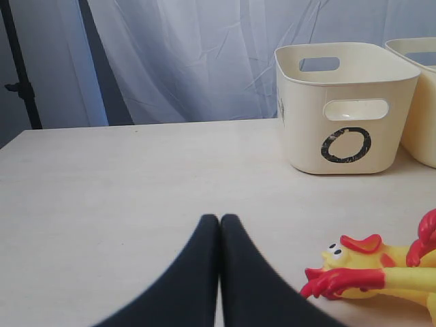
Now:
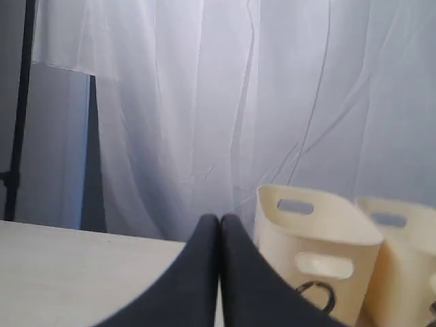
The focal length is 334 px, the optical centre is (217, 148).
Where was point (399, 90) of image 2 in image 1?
out of view
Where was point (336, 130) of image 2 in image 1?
out of view
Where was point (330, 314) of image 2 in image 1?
[365, 156]
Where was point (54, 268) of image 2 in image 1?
[88, 162]
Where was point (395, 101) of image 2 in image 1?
out of view
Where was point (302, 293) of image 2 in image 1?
[334, 141]
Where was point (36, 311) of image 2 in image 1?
[81, 199]
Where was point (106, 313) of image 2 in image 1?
[146, 191]
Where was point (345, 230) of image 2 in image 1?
[376, 76]
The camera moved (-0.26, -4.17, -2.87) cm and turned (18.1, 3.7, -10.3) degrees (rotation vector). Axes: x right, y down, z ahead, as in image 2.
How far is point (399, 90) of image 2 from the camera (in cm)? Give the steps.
In image 1: out of view, so can't triangulate
Depth by eye ~ 78.9 cm
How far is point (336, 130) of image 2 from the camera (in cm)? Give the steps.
In image 1: out of view, so can't triangulate
Depth by eye ~ 81.7 cm
